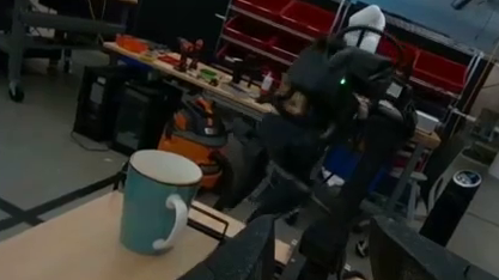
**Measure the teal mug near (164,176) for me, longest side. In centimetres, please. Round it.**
Approximately 14 centimetres.

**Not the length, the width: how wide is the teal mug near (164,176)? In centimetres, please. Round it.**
Looks like 9 centimetres.

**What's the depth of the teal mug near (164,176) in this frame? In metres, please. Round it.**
Roughly 0.49 metres.

